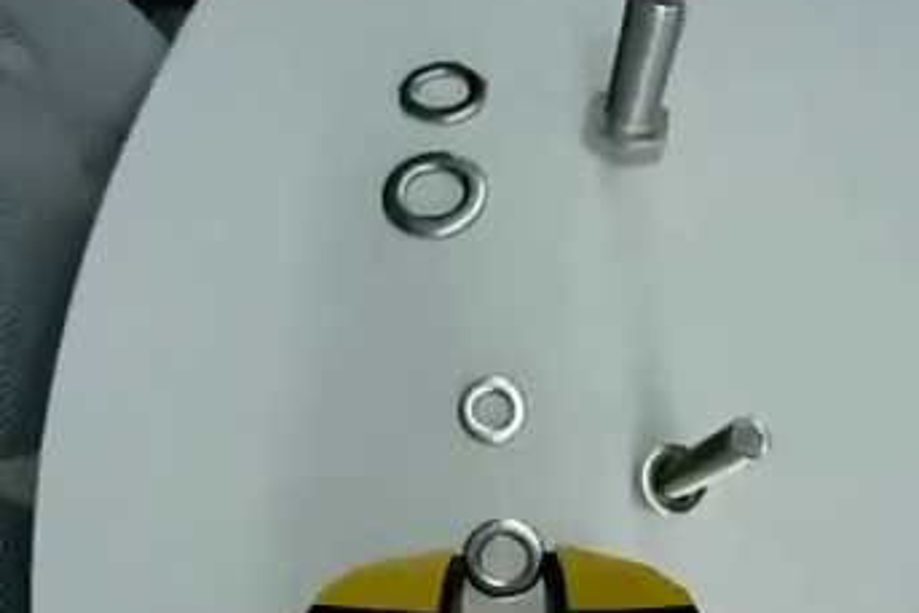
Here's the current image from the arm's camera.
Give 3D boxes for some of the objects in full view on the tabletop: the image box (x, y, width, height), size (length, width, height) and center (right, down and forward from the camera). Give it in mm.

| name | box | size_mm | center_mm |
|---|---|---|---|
| silver metal bolt | [640, 418, 132, 96] | [18, 15, 62] | [55, 38, 121] |

